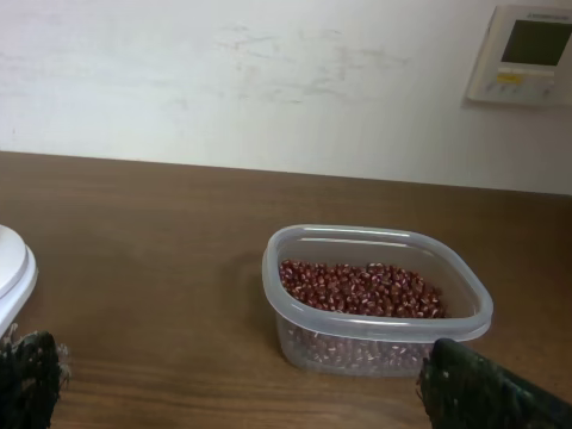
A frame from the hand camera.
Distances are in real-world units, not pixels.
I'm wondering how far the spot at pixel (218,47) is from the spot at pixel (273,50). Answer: 3.0 in.
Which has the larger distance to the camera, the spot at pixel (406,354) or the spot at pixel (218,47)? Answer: The spot at pixel (218,47).
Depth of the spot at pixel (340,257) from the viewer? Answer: 13.9 in.
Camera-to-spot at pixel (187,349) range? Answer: 11.8 in.
